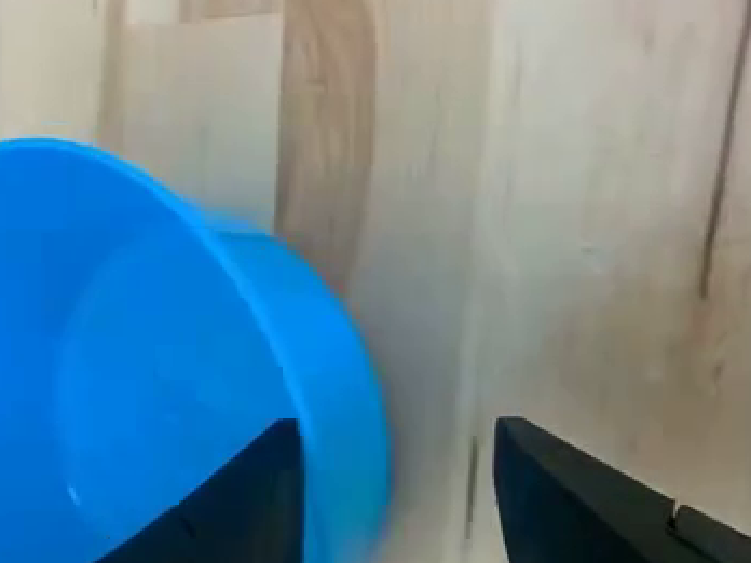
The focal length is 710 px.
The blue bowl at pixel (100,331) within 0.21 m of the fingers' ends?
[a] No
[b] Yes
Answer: b
